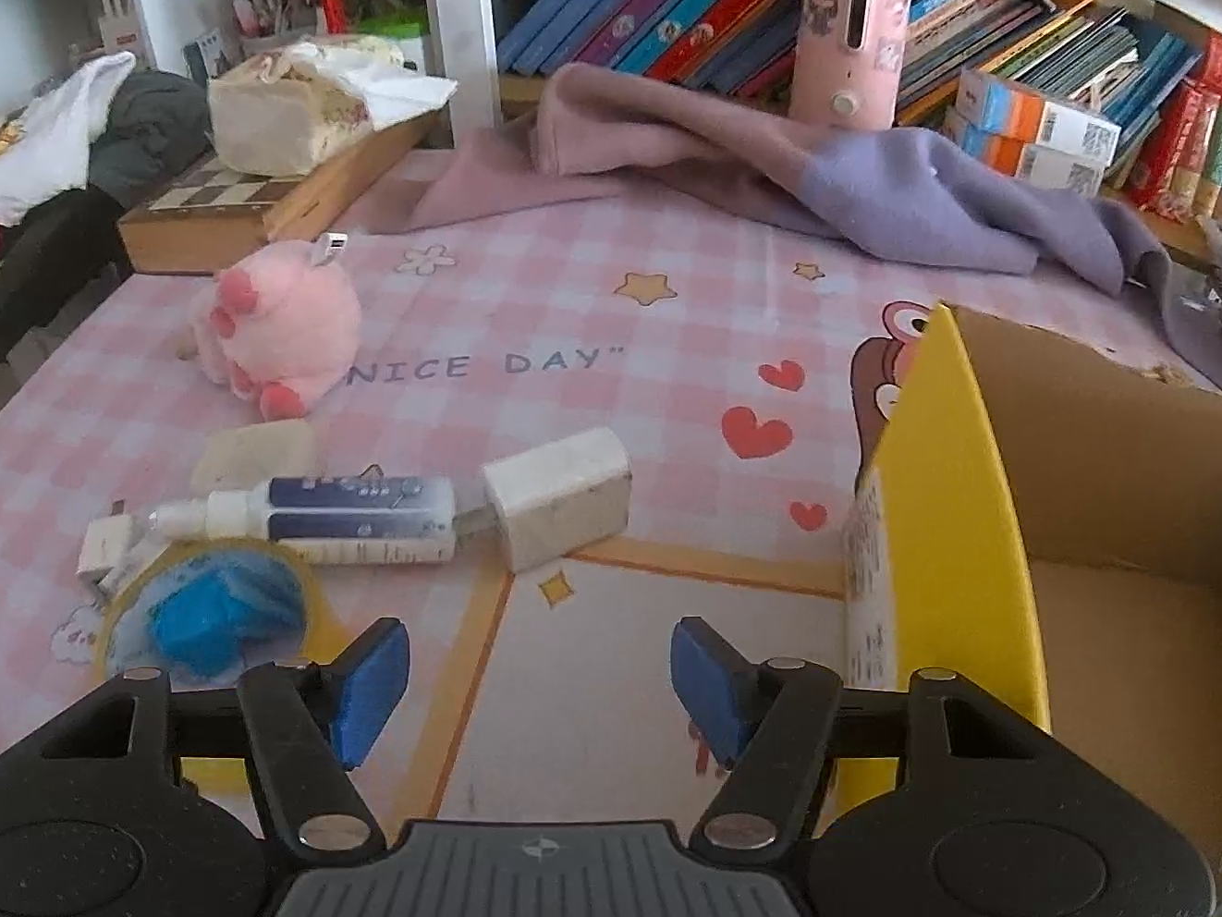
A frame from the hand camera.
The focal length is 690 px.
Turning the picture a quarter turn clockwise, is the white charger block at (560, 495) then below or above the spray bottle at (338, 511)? Below
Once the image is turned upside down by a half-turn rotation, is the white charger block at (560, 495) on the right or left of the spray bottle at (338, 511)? Left
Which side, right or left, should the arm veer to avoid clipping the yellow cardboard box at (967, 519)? Left
